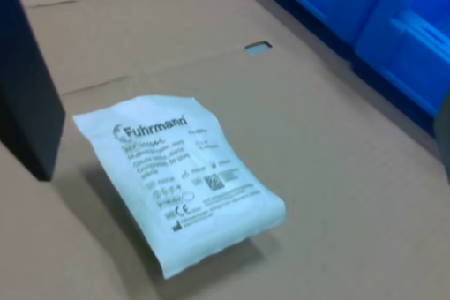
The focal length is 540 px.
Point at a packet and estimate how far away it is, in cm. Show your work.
Pixel: (181, 180)
Edge pixels: (140, 96), (228, 247)
Span in the image = √((228 - 140)² + (247 - 96)²) = 175 px
Real span ≈ 8.6 cm
Depth = focal length × real span / span in the image = 540 × 8.6 / 175 = 26.5 cm
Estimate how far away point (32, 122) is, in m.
0.101
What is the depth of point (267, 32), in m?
0.422
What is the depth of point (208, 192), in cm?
24.6
